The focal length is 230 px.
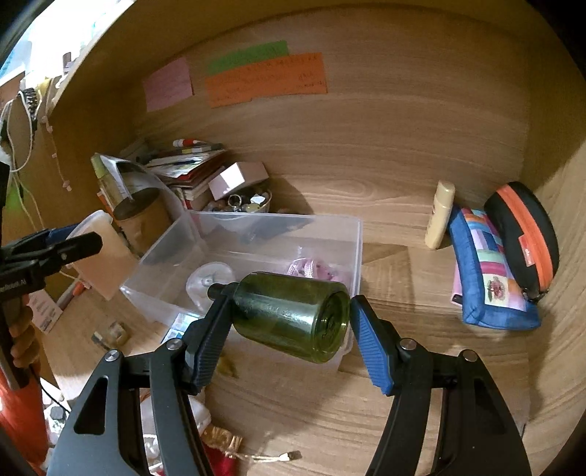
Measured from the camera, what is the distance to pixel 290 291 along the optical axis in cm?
10.3

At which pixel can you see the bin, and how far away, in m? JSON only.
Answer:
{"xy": [352, 227], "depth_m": 0.253}

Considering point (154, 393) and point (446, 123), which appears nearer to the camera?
point (154, 393)

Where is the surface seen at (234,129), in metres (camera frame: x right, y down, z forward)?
(-0.091, -0.195, 0.340)

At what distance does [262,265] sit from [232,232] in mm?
64

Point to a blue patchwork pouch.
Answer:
(491,271)

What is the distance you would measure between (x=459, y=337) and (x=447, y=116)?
27.3cm

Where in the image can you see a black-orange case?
(524, 234)

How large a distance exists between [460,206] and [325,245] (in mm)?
217

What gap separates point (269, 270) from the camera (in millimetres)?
308

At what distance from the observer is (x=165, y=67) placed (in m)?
0.284

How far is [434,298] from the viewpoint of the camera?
23.0 centimetres

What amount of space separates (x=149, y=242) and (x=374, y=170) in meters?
0.350

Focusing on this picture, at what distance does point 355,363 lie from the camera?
194mm

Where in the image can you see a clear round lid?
(209, 278)

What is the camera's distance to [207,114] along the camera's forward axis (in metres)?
0.336

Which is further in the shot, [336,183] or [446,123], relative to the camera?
[336,183]

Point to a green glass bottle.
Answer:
[293,315]

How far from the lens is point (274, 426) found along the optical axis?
6.09 inches

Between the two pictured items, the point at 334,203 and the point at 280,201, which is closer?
the point at 334,203

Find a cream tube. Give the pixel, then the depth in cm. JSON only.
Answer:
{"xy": [440, 216], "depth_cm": 25.2}

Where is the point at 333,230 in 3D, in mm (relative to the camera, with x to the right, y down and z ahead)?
(53, -17, 263)

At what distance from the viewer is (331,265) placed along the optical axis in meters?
0.300
